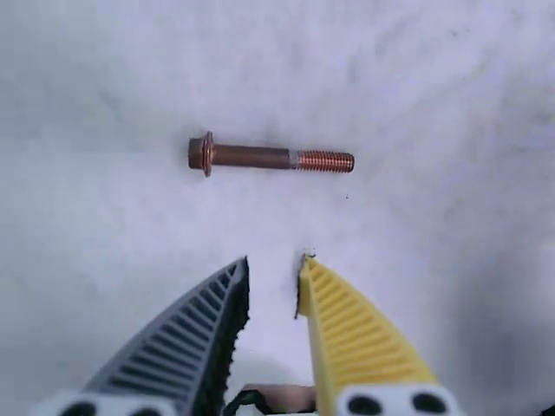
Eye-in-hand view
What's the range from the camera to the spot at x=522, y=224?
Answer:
0.194 metres
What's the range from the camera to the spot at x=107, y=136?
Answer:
0.171 metres
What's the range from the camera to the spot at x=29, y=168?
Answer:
0.178 metres
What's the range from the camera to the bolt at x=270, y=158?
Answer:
0.169 metres
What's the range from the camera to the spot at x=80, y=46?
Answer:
0.155 metres
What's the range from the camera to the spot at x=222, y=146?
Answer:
0.170 metres
